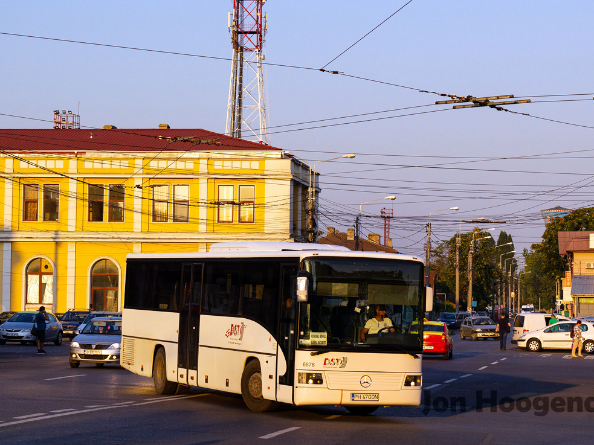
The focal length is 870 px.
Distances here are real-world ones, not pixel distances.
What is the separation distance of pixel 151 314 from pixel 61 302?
36853mm

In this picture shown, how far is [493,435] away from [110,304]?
141ft

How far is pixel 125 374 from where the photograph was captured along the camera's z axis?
23.0 meters

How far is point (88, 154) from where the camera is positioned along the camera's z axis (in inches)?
2089

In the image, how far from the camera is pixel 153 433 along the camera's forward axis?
11.5m

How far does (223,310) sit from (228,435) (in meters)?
4.24

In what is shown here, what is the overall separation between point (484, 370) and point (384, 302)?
45.1 feet

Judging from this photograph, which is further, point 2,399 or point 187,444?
point 2,399

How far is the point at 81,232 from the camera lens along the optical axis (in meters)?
53.4

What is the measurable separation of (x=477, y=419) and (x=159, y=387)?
662 cm

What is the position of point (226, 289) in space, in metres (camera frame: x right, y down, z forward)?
(-1.26, 1.20, 15.70)

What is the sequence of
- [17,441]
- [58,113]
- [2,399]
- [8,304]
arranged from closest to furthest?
1. [17,441]
2. [2,399]
3. [8,304]
4. [58,113]

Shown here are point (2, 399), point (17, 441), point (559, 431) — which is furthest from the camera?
point (2, 399)

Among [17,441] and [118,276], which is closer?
[17,441]

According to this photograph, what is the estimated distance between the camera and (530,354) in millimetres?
38142

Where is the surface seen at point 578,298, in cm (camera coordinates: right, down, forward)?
(2472, 668, 7664)

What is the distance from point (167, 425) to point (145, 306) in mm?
6140

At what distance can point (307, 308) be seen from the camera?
1355cm

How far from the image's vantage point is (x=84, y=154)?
53.1m

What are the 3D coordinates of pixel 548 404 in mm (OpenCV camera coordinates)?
(4820, 3499, 16744)

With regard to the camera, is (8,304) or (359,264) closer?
(359,264)

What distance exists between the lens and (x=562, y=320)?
43.8 metres

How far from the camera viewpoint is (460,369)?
26525 millimetres
